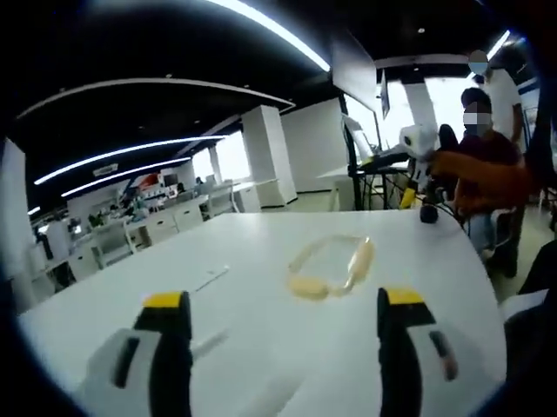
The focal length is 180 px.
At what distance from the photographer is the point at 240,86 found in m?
3.053

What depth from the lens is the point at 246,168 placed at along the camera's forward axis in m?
5.460

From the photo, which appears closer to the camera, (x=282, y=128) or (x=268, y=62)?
(x=268, y=62)

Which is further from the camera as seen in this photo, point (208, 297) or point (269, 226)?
point (269, 226)

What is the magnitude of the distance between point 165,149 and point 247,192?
395.0 cm

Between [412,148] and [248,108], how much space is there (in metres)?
4.810

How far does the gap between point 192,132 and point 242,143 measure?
158.9cm

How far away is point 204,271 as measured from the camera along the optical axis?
43.6cm

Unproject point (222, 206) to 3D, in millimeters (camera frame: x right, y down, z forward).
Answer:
(-890, -20, 2644)

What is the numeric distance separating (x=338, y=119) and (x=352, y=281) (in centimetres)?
479.2

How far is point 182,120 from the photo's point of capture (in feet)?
11.641

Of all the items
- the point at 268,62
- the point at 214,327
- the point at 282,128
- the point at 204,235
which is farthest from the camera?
the point at 282,128

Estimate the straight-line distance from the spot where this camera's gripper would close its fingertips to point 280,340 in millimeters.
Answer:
151

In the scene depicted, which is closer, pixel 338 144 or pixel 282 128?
pixel 338 144

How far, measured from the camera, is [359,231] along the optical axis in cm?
48.6

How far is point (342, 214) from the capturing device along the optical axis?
0.663m

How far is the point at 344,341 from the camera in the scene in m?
0.176

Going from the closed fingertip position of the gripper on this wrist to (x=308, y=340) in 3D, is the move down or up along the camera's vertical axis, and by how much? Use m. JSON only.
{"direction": "down", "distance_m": 0.125}

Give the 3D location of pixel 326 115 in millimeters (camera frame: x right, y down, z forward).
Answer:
(1190, -2440, 4351)

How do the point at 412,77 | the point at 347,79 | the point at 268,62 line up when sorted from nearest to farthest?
the point at 347,79 → the point at 268,62 → the point at 412,77

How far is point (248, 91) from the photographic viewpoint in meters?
3.207

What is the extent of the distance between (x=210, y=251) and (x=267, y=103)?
473.2 cm

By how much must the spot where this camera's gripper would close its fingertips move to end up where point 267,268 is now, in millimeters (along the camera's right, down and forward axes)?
(-31, 89, 283)

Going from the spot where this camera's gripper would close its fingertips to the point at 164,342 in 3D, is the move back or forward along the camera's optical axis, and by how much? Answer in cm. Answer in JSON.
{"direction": "back", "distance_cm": 7.4}

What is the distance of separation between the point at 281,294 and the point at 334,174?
2109 millimetres

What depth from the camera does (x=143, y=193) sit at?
13.573ft

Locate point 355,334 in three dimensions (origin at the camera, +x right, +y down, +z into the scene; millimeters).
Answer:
(95, 164, 182)
